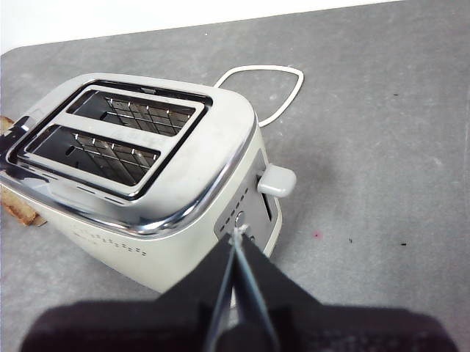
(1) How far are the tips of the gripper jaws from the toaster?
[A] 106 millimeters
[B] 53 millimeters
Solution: A
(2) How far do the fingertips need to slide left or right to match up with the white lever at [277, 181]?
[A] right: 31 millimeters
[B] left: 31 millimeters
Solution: A
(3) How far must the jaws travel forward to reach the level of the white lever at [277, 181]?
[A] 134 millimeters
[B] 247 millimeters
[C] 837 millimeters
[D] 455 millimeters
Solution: A
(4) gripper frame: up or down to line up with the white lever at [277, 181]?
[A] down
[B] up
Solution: A
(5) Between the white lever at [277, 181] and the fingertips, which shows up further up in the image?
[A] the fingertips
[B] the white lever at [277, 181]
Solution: B
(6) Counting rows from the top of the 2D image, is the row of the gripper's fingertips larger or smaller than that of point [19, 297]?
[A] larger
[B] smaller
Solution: B
